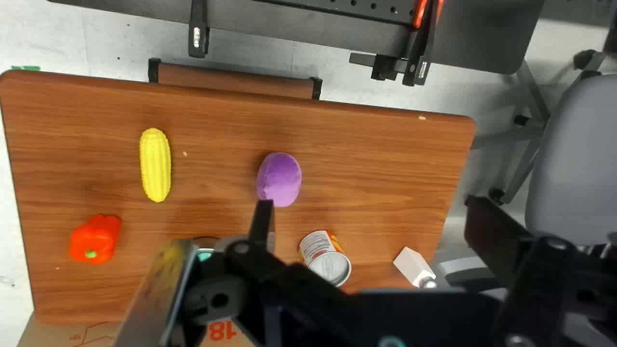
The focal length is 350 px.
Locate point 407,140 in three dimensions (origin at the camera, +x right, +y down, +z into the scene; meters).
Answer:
(0.142, -0.050, 0.510)

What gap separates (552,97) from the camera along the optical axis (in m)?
1.424

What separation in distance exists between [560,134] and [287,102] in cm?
78.6

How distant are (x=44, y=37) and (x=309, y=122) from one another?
963mm

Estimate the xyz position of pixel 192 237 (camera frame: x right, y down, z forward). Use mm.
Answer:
(-162, 87, 489)

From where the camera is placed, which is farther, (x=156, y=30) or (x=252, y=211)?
(x=156, y=30)

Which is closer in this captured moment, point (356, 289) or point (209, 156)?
point (209, 156)

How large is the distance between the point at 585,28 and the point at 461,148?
4.129 ft

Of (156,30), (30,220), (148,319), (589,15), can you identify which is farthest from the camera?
(589,15)

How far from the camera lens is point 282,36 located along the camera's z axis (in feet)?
1.387

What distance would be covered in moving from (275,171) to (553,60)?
1.426 metres

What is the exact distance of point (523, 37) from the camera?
0.487 metres

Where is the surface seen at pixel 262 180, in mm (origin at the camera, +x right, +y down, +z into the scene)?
(-57, 7, 433)

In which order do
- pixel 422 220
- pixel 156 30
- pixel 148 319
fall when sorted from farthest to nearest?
pixel 156 30 → pixel 422 220 → pixel 148 319

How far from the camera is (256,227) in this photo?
0.130 m

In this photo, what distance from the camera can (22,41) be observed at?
985 mm

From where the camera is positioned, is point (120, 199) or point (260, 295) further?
point (120, 199)

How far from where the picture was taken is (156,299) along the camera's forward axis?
0.091m

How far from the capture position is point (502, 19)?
18.48 inches

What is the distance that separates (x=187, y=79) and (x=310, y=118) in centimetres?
49.3

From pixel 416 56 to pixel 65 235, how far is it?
49.8 cm

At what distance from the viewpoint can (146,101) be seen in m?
0.407

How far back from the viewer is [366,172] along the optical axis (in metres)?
0.512
